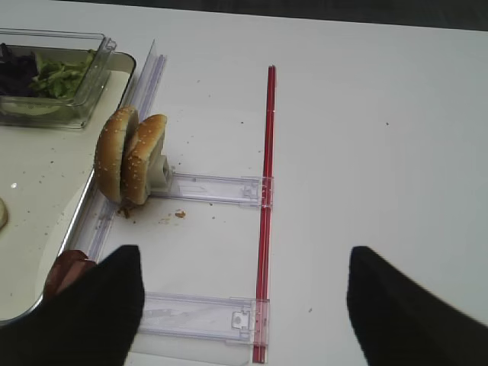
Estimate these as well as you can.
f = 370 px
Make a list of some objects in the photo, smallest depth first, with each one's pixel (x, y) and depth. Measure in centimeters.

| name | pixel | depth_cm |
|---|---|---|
| brown sausage | [66, 263] | 29.3 |
| red rod | [262, 278] | 35.3 |
| white tray | [44, 173] | 41.5 |
| clear plastic container | [74, 111] | 45.2 |
| green lettuce | [54, 79] | 47.0 |
| purple leafy vegetable | [17, 73] | 47.6 |

